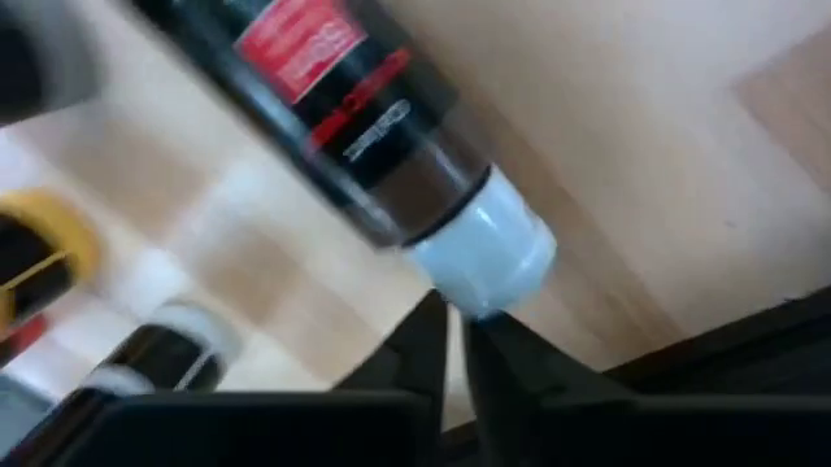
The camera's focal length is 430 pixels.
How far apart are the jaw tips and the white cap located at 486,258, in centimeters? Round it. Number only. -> 3
